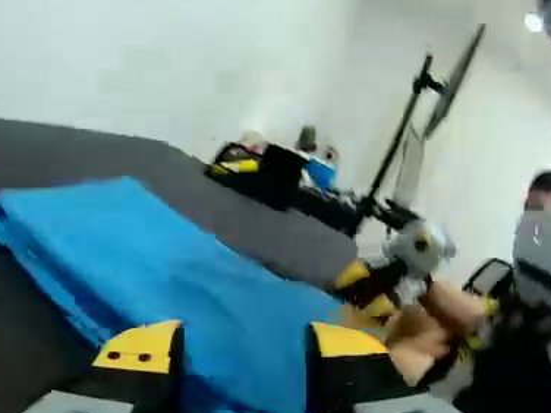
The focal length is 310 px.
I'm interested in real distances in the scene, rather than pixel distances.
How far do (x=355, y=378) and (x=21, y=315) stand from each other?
0.605ft

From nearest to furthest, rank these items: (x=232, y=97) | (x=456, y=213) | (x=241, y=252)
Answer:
1. (x=241, y=252)
2. (x=232, y=97)
3. (x=456, y=213)

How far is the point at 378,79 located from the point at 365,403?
2.65 meters

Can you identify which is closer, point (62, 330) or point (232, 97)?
point (62, 330)

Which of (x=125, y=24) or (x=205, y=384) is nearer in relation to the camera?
(x=205, y=384)

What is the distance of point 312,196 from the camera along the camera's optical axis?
1.34 m

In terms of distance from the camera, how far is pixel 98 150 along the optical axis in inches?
21.18

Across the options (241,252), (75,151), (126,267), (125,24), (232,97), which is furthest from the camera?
(232,97)

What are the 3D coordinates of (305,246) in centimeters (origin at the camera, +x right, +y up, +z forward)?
(5.4, -7.2, 55.3)

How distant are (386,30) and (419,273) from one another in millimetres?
2542

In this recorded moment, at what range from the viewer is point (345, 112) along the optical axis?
2.42 m

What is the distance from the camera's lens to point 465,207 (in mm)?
2150

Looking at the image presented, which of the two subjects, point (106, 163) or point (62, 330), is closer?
point (62, 330)

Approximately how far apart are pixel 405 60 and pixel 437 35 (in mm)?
413

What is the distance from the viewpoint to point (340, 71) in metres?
2.39

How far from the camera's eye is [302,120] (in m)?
2.15

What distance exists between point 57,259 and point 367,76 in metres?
2.60

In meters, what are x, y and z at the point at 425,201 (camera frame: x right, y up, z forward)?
(1.188, 0.028, 2.253)

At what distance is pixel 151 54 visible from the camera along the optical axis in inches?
28.57

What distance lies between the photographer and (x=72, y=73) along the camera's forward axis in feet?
1.78

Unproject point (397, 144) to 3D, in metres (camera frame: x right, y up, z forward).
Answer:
(0.451, 0.221, 1.061)

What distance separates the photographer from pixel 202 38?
0.87m

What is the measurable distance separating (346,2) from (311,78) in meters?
0.69
